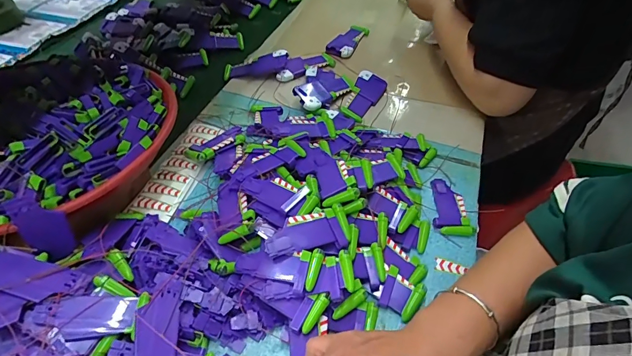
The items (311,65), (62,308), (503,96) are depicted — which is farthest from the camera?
(311,65)

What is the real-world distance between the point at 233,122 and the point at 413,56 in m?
0.396

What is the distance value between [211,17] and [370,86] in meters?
0.391

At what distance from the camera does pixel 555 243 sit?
13.78 inches

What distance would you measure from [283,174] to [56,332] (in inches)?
10.62

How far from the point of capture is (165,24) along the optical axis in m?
0.788

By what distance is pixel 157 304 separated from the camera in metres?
0.354

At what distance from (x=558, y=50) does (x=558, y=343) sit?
510mm

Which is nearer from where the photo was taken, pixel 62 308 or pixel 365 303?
pixel 62 308

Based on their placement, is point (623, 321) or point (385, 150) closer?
point (623, 321)

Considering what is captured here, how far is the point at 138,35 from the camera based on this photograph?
733 millimetres

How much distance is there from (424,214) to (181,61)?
53.7 cm

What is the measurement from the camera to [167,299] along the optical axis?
0.360 meters

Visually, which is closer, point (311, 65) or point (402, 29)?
point (311, 65)

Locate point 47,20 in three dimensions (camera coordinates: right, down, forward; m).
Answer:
(-0.587, -0.345, 0.832)

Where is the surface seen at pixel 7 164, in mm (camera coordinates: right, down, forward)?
(-324, -14, 400)

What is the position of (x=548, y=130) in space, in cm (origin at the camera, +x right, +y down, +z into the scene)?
(42.6, -8.7, 69.7)

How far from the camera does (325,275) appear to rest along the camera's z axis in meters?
0.381

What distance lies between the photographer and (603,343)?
213 millimetres

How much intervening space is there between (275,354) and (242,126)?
0.349 metres

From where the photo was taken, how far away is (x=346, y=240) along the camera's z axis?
0.401 metres

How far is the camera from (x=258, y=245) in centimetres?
44.5

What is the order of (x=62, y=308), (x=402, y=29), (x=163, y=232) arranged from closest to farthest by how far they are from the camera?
(x=62, y=308) → (x=163, y=232) → (x=402, y=29)
